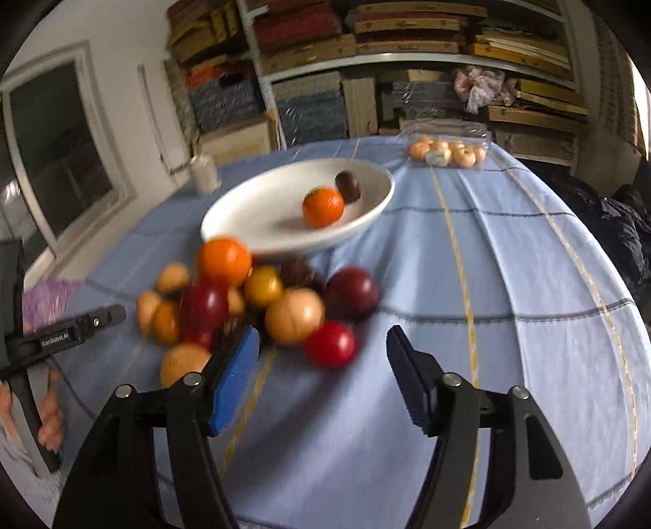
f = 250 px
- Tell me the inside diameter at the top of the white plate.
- 0.251 m
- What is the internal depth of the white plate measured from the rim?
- 0.033 m
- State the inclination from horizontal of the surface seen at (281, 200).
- 5°
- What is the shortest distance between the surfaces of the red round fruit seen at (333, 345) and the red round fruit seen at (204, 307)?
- 0.063 m
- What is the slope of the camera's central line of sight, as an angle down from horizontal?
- 40°
